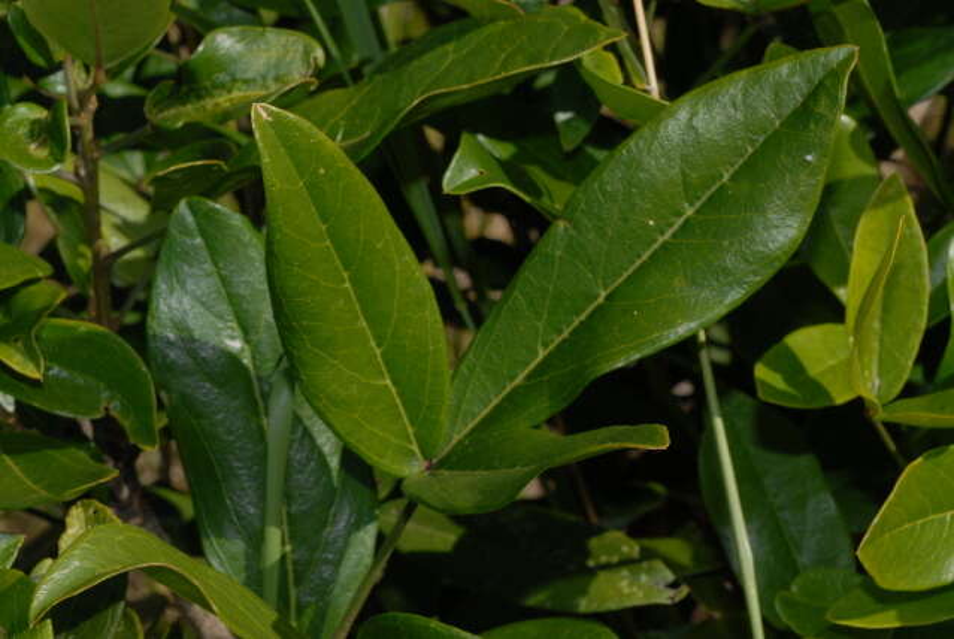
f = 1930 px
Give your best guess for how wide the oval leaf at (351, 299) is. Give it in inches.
It measures about 0.9 in.
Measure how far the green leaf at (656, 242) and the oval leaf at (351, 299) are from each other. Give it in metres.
approx 0.050 m
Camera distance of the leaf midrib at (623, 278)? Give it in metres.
I'd estimate 0.309 m.
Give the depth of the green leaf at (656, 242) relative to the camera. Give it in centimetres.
Estimated at 30.8 cm.
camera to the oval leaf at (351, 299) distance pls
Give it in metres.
It's about 0.295 m away.
